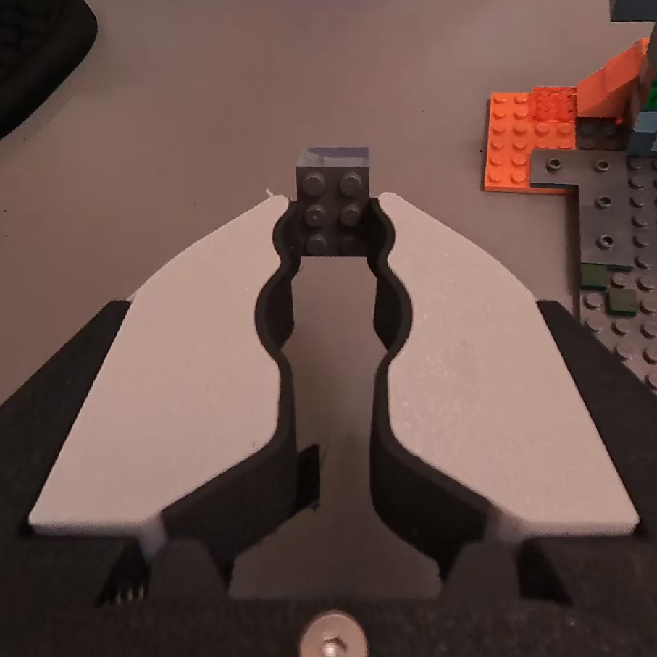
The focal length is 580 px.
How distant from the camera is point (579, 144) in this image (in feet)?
0.68

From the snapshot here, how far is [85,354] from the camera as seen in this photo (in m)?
0.09

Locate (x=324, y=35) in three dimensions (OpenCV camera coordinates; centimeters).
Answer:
(-0.2, -14.5, 26.6)

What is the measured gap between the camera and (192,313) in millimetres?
93

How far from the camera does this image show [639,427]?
76mm

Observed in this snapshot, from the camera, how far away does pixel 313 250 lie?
132 millimetres

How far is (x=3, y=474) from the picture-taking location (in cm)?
7.2

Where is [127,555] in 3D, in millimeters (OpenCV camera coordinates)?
(-21, 23, 66)

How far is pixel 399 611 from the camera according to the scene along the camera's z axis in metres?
0.06

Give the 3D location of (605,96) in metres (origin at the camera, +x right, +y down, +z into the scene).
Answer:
(0.100, -0.085, 0.200)

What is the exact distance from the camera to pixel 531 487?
7.0 cm

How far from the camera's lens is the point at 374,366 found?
0.20 meters
